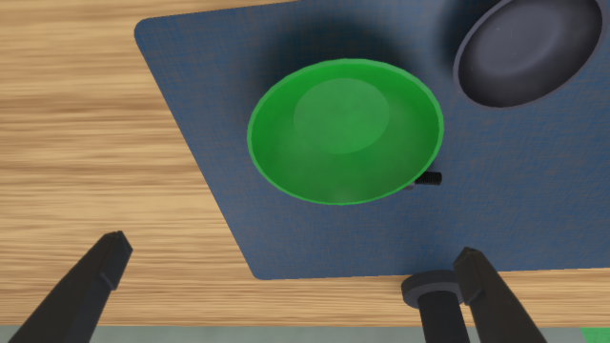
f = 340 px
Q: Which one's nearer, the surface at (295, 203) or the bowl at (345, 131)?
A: the bowl at (345, 131)
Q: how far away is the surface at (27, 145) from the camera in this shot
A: ~11.6 inches
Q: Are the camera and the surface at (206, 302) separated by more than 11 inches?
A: yes
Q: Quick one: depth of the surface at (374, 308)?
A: ~21.6 inches
